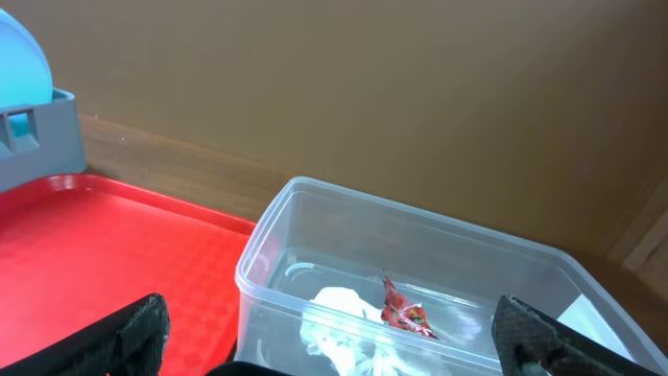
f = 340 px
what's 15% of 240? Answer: 15% of 240 is 36.
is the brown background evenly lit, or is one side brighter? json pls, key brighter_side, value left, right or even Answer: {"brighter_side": "left"}
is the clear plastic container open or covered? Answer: It's open at the top, with no lid on it.
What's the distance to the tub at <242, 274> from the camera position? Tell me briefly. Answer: Looks like 22.0 centimeters.
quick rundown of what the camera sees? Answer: A clear plastic container sits on the right with a crumpled red shiny wrapper and some white plastic-looking material inside. To its left is a red tray, with part of a grey holder and a blue rounded item at the left edge. There's a plain brown surface behind, and dark gripper fingers poke in at the bottom.
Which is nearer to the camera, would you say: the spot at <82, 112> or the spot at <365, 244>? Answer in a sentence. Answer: The nearer one is the spot at <365, 244>.
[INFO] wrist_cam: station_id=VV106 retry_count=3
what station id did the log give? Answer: The station id is VV106.
